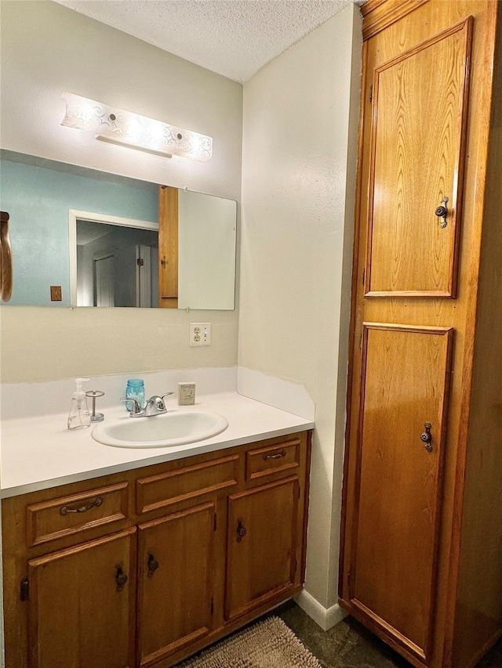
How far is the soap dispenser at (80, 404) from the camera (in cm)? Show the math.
Edges: (79, 378), (78, 429)
Real size ≈ 19.3 cm
Apparent size = √((79 − 78)² + (429 − 378)²) = 51 px
Focal length ≈ 380 px
Distance = focal length × real size / apparent size = 380 × 19.3 / 51 = 143.8 cm
